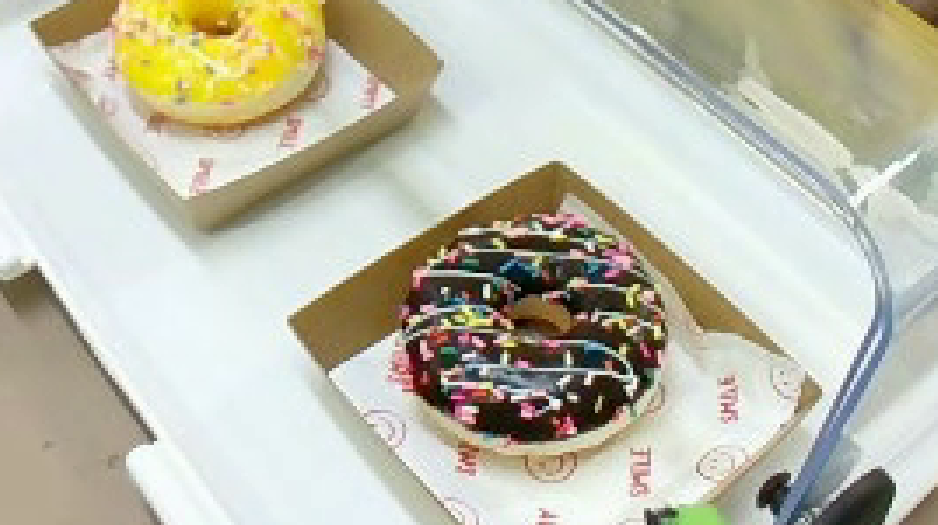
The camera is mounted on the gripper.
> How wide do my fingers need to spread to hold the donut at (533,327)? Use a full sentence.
The donut at (533,327) measures 91 millimeters across.
